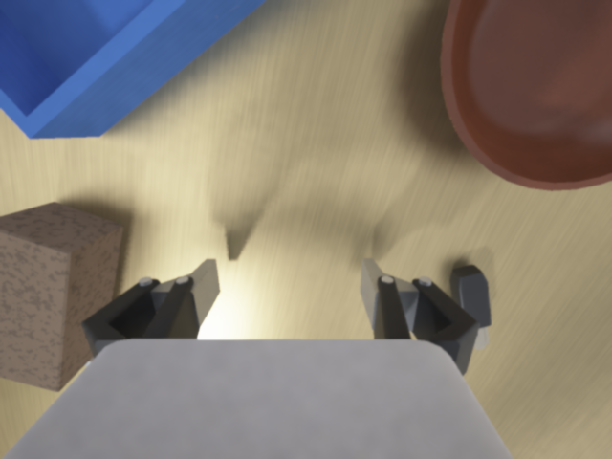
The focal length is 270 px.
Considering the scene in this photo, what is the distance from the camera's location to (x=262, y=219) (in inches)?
5.33

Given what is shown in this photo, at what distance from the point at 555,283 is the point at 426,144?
109 mm

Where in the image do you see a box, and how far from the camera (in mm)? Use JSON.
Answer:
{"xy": [52, 290], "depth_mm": 112}

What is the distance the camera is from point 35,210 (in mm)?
121

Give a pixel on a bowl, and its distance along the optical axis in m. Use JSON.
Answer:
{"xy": [532, 88], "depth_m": 0.110}

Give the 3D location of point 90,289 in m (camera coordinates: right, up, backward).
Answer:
(-0.105, -0.029, -0.129)

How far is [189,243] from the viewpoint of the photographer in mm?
141

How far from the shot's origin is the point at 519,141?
11.2 cm

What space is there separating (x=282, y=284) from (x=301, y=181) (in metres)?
0.06

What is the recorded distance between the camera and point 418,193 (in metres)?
0.13

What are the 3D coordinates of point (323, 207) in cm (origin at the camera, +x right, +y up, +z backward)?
(0.9, 1.1, -13.3)

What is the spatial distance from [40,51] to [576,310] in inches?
11.50

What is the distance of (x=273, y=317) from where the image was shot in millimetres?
157

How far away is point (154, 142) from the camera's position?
123 millimetres

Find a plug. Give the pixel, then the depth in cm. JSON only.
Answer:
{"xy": [472, 298], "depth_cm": 13.7}

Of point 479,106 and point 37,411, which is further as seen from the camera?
point 37,411

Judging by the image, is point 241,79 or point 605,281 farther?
point 605,281

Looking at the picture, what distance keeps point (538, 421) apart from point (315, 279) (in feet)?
0.63

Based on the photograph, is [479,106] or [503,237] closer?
[479,106]

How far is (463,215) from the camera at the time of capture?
133mm
